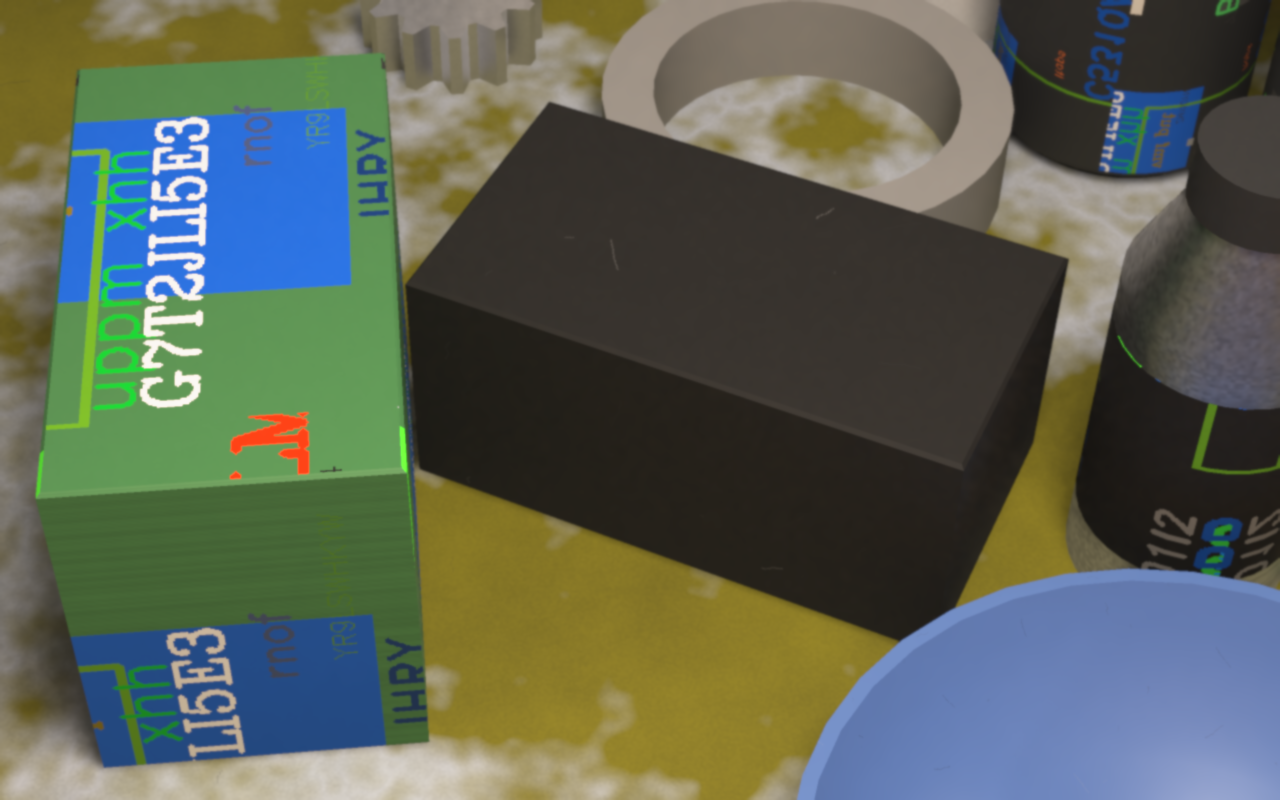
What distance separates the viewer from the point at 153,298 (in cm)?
44.1

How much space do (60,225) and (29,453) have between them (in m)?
0.077

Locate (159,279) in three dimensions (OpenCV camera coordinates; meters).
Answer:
(-0.091, -0.023, 0.445)

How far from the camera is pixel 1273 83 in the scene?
56.5 cm

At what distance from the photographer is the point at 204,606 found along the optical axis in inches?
16.99

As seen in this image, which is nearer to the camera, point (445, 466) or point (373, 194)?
point (373, 194)

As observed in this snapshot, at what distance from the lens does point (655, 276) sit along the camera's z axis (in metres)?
0.482

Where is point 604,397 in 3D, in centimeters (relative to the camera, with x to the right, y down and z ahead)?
(-0.7, -0.1, 47.7)

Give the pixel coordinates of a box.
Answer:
(234, 414)

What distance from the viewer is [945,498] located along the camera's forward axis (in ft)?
1.488

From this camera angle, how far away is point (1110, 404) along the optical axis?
0.468 m

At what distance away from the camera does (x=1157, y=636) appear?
17.98 inches

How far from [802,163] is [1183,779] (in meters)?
0.205

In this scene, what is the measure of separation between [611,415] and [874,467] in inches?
2.26

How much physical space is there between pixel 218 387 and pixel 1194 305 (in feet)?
0.593

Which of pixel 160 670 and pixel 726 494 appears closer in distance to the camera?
pixel 160 670

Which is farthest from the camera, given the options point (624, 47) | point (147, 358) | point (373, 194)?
point (624, 47)

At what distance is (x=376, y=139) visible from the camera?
18.70 inches
